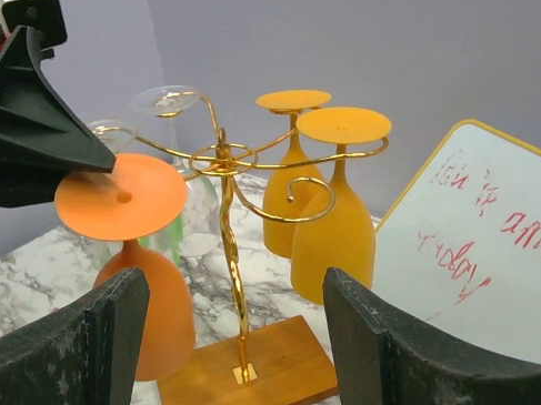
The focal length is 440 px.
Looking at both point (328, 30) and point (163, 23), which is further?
point (163, 23)

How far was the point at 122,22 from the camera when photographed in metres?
0.901

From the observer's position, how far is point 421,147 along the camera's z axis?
719mm

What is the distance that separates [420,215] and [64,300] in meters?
0.558

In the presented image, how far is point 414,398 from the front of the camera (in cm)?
6.5

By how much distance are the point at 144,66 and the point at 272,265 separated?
558mm

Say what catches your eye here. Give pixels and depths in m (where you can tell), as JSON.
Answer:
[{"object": "rack", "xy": [247, 385], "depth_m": 0.516}, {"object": "glass", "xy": [119, 196]}]

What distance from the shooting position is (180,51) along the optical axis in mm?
949

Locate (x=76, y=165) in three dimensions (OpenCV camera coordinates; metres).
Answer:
(-0.109, -0.020, 0.239)

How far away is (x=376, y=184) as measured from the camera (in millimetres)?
808

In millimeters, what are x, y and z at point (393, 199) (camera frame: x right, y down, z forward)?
(222, -5, 797)

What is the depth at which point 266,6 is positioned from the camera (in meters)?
0.767

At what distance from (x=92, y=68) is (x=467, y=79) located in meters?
0.688

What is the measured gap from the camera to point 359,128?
13.82 inches

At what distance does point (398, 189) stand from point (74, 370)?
74.8 centimetres

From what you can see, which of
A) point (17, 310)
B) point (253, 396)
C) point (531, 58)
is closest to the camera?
point (253, 396)

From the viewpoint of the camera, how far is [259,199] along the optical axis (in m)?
0.902

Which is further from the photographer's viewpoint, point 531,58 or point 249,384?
point 531,58
